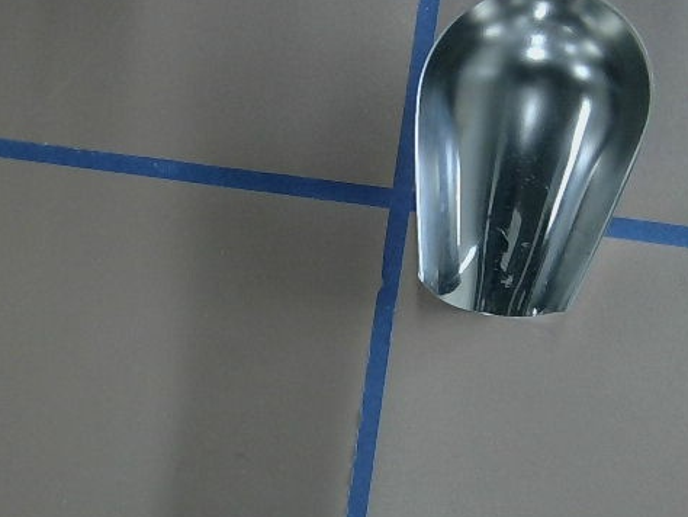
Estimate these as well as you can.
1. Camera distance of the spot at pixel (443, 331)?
Around 328 mm.
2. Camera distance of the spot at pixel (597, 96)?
Around 279 mm.
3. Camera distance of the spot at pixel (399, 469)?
Around 333 mm.
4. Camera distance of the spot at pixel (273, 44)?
Around 335 mm.
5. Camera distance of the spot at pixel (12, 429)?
Around 361 mm.
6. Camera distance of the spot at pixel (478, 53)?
Around 285 mm.
